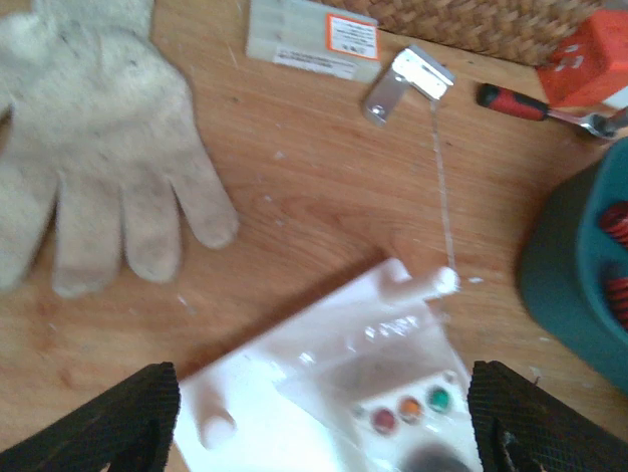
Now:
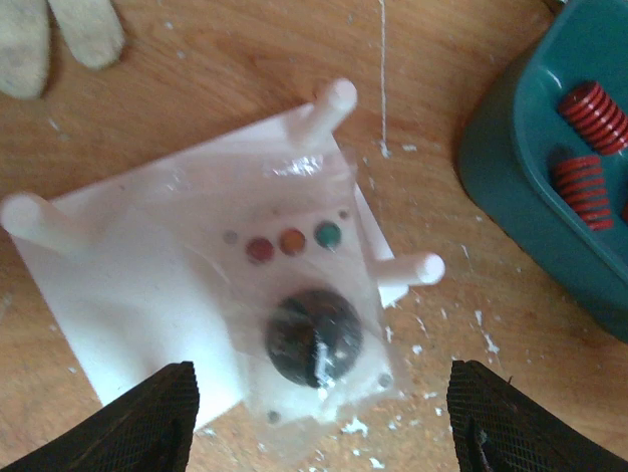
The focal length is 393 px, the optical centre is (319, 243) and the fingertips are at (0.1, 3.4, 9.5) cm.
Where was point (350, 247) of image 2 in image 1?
[461, 410]
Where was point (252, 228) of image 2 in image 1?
[374, 400]
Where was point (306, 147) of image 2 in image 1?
[398, 306]
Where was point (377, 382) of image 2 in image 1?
out of view
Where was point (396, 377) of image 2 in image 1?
out of view
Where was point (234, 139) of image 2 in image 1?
[334, 300]
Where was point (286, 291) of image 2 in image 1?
[411, 460]
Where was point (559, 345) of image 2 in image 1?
out of view
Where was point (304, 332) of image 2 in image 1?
out of view
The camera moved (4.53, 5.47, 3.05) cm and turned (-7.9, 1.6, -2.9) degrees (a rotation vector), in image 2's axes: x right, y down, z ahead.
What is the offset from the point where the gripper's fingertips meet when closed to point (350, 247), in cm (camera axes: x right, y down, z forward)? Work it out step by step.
Match in image 1: (461, 410)
Lens distortion: small
Corrected for the turn = (461, 410) rotated by (7.9, -1.6, 2.9) degrees = (436, 354)
Parallax in y = 354 - 247 = 107 px
Pixels from centre = 354 - 243 = 111 px
Depth = (focal length * move down - pixels from centre * move ahead) / parallax = (393 * 5.47 - 111 * 3.05) / 107 = (2149.71 - 338.55) / 107 = 1811.16 / 107 = 16.9 cm
Right of the camera = (x - centre x) * depth / focal length = (350 - 319) * 16.9 / 393 = 1.3 cm
Down from the camera = (y - centre y) * depth / focal length = (247 - 243) * 16.9 / 393 = 0.2 cm
Offset = (right, down, depth) - fingertips = (1.3, 0.2, 16.9) - (0.1, 3.4, 9.5) = (1.2, -3.2, 7.4) cm
Between the fingers? no
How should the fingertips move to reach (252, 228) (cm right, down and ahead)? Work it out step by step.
Match in image 1: (374, 400)
Lens distortion: small
Corrected for the turn = (374, 400) rotated by (7.9, -1.6, 2.9) degrees = (354, 342)
Parallax in y = 342 - 228 = 114 px
Pixels from centre = 342 - 243 = 99 px
Depth = (focal length * move down - pixels from centre * move ahead) / parallax = (393 * 5.47 - 99 * 3.05) / 114 = (2149.71 - 301.95) / 114 = 1847.76 / 114 = 16.2 cm
Right of the camera = (x - centre x) * depth / focal length = (252 - 319) * 16.2 / 393 = -2.8 cm
Down from the camera = (y - centre y) * depth / focal length = (228 - 243) * 16.2 / 393 = -0.6 cm
Offset = (right, down, depth) - fingertips = (-2.8, -0.6, 16.2) - (0.1, 3.4, 9.5) = (-2.9, -4.0, 6.7) cm
Between the fingers? no
